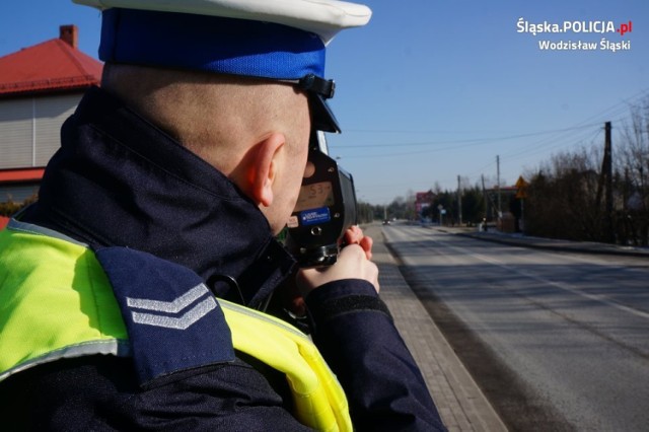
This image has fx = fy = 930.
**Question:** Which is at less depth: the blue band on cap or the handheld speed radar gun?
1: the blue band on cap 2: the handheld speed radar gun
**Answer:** 1

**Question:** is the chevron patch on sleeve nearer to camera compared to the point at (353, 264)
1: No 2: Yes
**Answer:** 2

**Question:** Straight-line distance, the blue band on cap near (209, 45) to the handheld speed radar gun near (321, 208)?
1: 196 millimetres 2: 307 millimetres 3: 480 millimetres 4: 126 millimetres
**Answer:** 2

